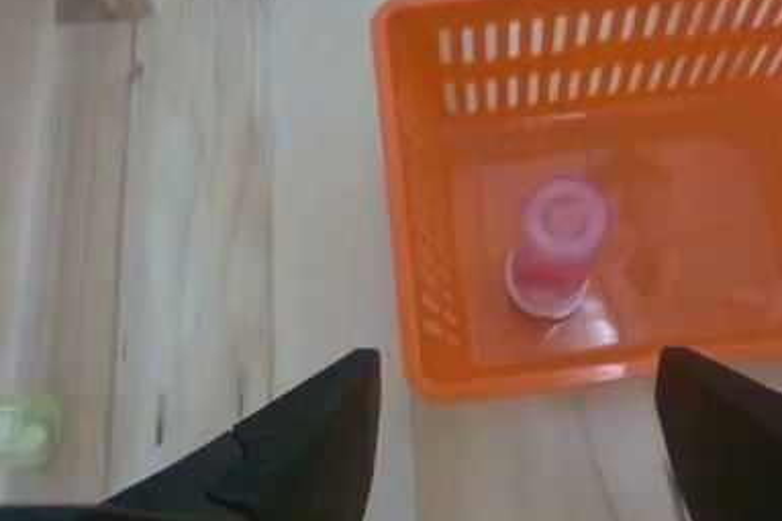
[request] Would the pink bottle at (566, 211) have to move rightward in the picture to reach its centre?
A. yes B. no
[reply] B
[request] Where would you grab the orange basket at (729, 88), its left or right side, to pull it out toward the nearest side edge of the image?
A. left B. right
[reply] B
